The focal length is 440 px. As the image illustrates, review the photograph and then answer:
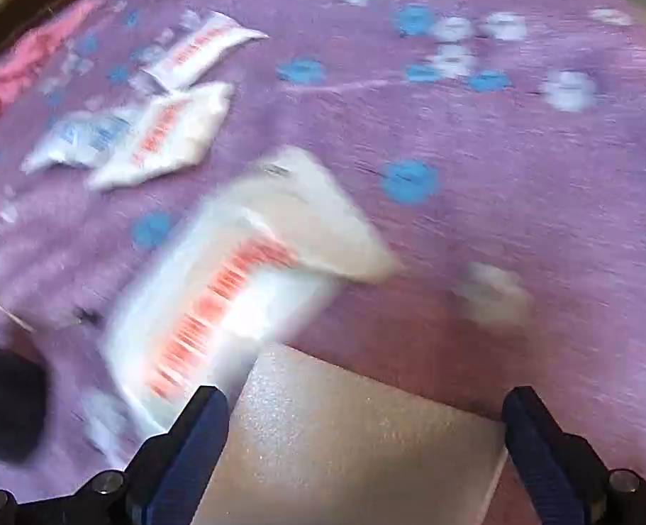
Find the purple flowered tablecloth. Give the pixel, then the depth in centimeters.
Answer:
(579, 237), 13.6 centimeters

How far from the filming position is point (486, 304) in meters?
0.136

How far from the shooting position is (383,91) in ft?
0.659

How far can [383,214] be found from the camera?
0.165 m

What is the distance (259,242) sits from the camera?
5.28 inches

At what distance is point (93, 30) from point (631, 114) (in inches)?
21.09

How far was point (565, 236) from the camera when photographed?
13.8cm

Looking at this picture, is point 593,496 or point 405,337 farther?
point 405,337

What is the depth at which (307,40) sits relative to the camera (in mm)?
242

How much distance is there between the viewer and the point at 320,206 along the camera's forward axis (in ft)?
0.480

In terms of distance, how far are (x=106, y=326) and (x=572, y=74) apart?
24.9 centimetres

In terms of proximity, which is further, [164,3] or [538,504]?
[164,3]

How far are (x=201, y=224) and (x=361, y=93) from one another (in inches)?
4.41

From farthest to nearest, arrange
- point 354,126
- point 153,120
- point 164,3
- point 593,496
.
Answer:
point 164,3 > point 153,120 > point 354,126 > point 593,496

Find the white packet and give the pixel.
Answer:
[225,308]

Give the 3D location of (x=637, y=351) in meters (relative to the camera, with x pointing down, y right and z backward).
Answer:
(0.028, 0.099, -0.110)

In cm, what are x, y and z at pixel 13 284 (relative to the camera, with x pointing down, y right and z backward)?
(1.2, -19.7, -22.5)

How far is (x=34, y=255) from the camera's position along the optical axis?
0.230 m

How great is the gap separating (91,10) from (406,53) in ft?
1.611
